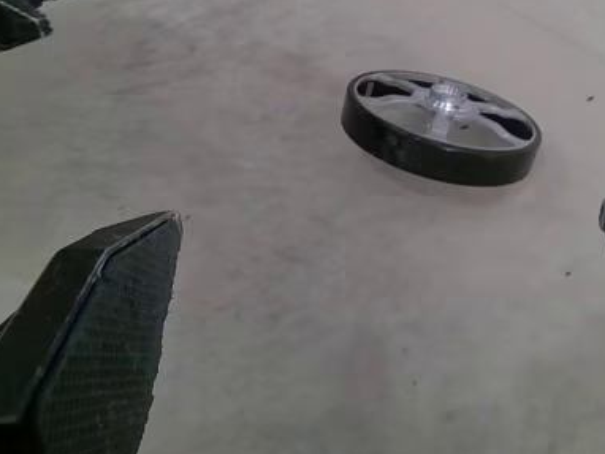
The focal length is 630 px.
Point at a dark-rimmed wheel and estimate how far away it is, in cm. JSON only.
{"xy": [428, 146], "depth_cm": 23.3}
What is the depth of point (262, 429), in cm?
16.6
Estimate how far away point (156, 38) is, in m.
0.343
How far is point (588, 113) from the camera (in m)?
0.281
